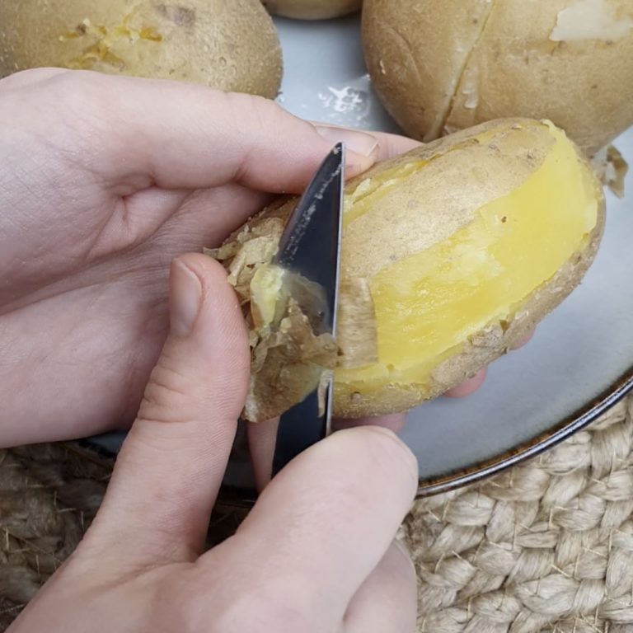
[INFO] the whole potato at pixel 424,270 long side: 3.9 inches.
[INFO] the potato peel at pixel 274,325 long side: 1.8 inches.
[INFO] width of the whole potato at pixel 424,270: 2.2 inches.
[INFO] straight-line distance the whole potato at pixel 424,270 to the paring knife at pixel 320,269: 1.1 inches.
